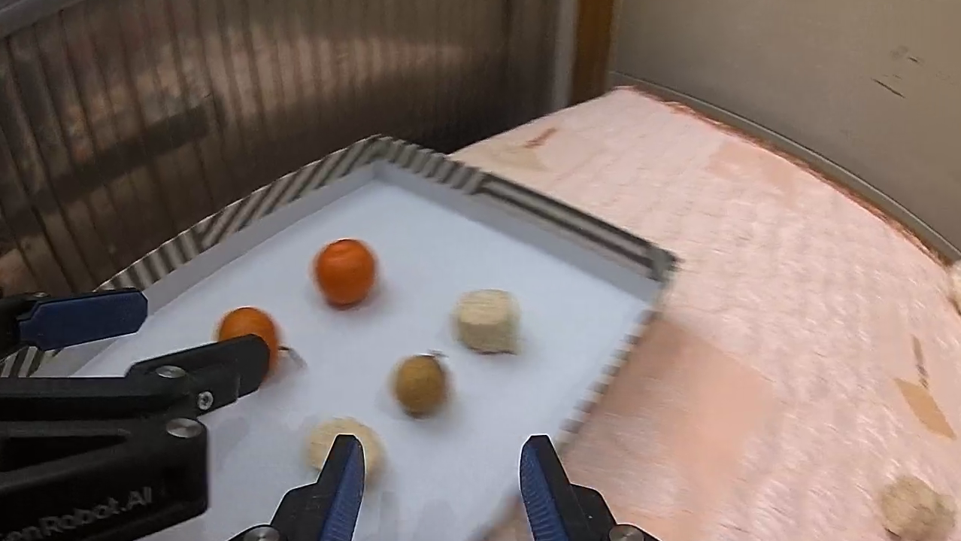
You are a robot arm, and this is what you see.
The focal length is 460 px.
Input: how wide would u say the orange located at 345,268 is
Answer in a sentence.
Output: Side to side, the width of the orange located at 345,268 is about 3.0 centimeters.
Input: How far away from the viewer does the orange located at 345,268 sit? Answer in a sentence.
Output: Along the camera's viewing axis, the orange located at 345,268 is 22.0 centimeters out.
